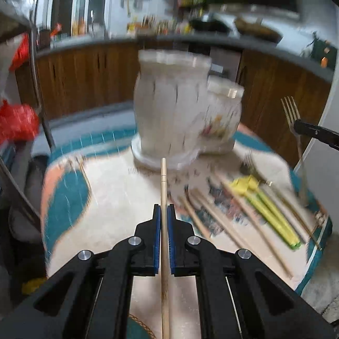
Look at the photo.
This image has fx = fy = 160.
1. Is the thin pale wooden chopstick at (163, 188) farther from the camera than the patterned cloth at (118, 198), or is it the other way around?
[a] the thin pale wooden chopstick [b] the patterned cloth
b
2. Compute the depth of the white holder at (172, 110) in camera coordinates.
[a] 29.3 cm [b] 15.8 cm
b
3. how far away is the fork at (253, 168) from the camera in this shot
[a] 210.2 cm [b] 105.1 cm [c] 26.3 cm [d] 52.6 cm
c
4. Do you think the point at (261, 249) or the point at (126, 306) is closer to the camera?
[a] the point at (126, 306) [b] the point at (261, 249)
a
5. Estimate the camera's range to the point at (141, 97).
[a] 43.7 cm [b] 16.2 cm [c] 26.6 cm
b
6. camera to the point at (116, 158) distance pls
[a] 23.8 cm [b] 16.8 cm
a
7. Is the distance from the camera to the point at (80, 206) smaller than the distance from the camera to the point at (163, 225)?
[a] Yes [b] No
b
